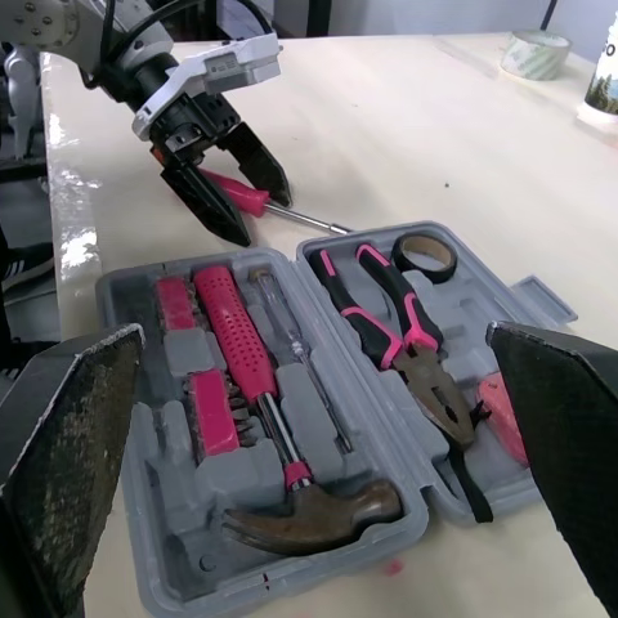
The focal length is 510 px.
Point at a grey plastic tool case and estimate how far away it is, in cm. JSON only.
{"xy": [195, 572], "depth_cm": 19.3}
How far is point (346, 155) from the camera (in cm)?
47.6
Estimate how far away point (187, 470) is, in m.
0.22
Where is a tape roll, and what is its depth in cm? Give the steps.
Pixel: (534, 57)
Opposite edges: (509, 46), (563, 64)
Size in the image = √((563 - 509)² + (64 - 46)²) = 57 px
True size ≈ 7.7 cm
Depth = focal length · true size / size in the image = 510 · 7.7 / 57 = 68.9 cm
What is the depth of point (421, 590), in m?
0.21
